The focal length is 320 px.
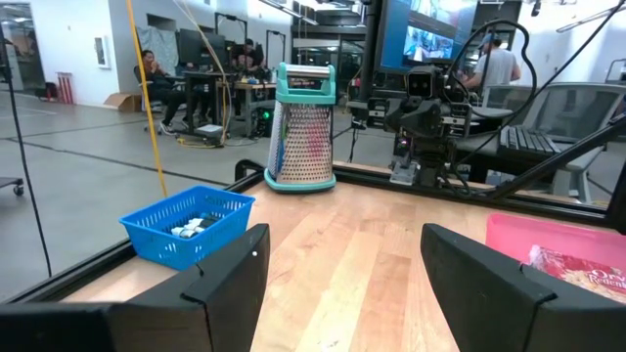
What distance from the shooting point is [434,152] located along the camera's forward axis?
69.9 centimetres

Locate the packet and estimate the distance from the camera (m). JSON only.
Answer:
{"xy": [594, 277], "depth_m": 0.367}

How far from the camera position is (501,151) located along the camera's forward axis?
865 mm

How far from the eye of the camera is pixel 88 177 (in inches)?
113.40

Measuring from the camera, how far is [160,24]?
207.53 inches

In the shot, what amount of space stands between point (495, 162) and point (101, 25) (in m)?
6.276

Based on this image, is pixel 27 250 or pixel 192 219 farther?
pixel 27 250

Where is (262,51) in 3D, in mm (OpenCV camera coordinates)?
(-804, -1949, 4810)

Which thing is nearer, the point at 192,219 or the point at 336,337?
the point at 336,337

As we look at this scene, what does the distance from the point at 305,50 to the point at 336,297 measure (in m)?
5.012

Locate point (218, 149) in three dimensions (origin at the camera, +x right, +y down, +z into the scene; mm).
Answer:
(-1260, -394, 4123)

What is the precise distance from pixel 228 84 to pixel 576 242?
439.8 centimetres

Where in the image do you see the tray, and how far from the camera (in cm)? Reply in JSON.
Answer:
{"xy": [518, 232], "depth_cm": 46.2}

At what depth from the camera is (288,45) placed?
5.015 m

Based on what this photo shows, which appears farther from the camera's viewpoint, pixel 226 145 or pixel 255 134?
pixel 255 134

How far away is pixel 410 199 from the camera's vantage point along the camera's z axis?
688mm

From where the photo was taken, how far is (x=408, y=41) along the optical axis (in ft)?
3.716

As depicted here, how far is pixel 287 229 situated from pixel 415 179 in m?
0.375

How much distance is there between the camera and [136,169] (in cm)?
317.6
